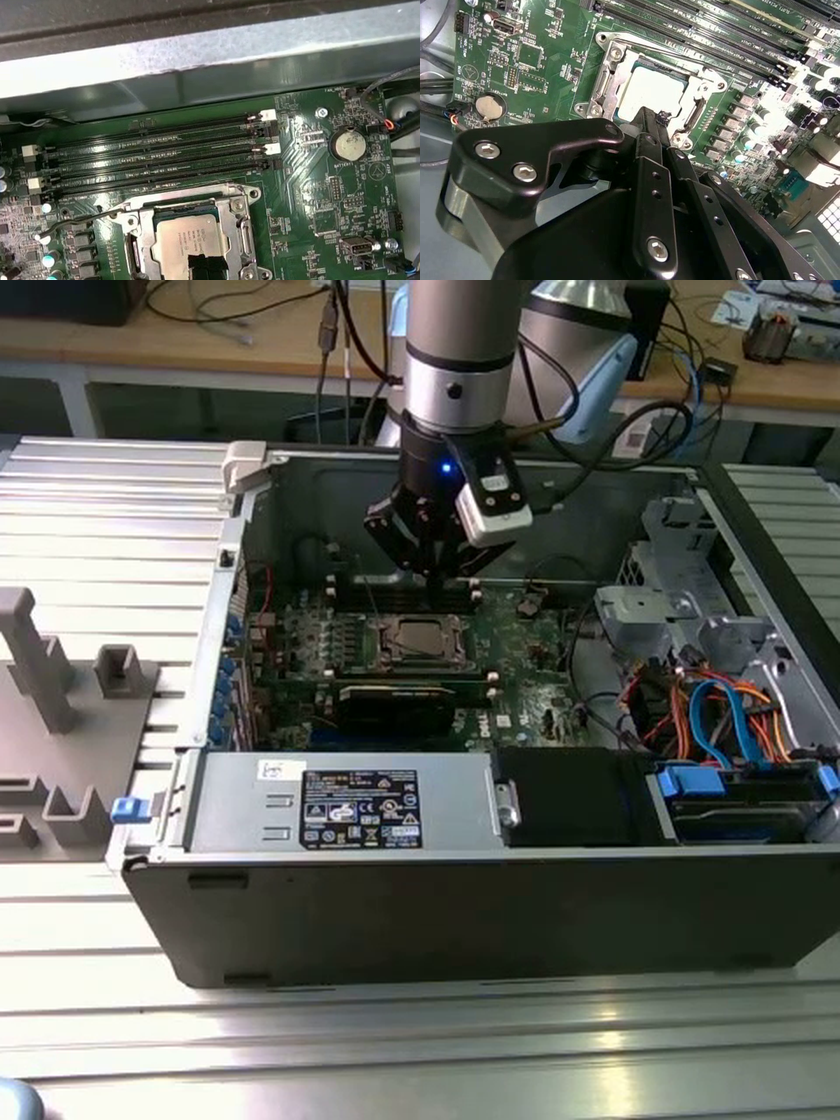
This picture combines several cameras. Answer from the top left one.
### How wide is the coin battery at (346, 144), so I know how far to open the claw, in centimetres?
2.3 cm

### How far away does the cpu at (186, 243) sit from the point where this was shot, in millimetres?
200 mm

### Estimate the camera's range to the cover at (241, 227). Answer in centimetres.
20.3 cm

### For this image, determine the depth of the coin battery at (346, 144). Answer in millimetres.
202 mm

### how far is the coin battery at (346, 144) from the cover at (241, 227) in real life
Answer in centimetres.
8.7 cm

